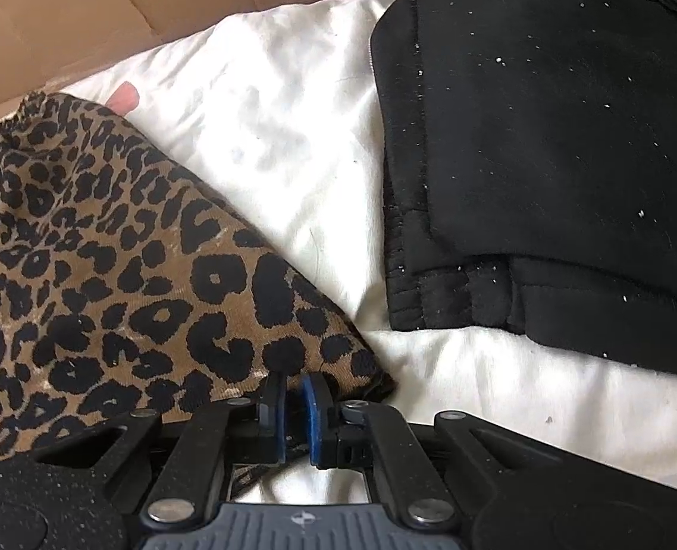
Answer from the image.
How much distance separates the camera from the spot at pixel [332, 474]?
0.138 m
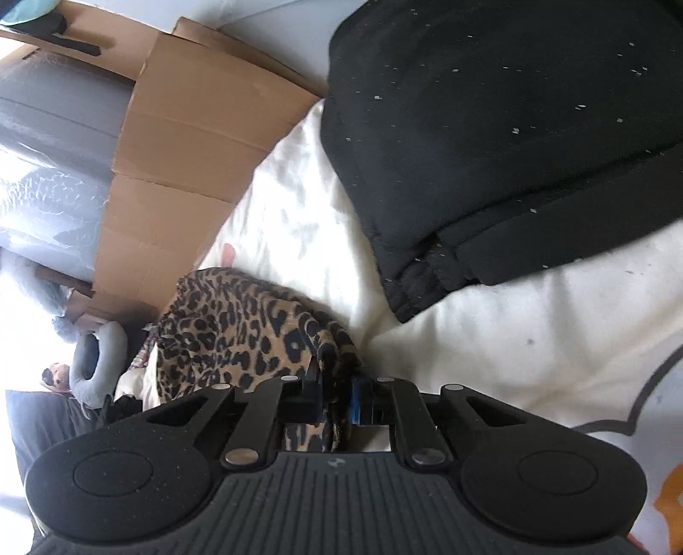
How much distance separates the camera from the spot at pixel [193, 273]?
0.392 m
